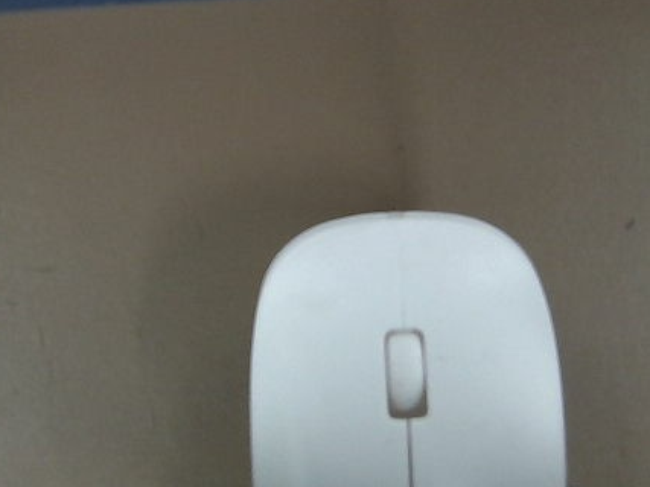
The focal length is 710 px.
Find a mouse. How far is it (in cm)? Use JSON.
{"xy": [407, 426], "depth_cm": 13.2}
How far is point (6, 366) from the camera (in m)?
0.17
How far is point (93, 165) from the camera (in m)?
0.16
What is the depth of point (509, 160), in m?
0.16
